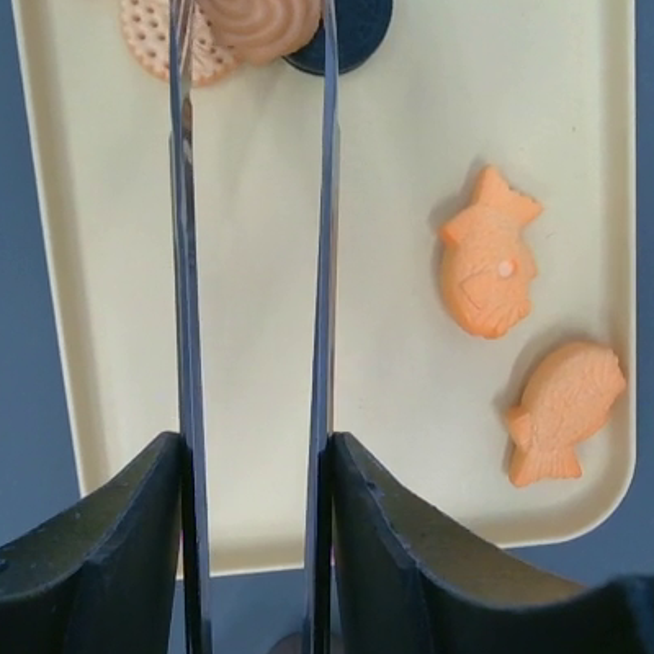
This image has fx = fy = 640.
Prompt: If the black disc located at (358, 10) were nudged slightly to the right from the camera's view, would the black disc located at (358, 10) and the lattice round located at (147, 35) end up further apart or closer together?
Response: further apart

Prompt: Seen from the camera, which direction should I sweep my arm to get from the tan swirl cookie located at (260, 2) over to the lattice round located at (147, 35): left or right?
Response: left

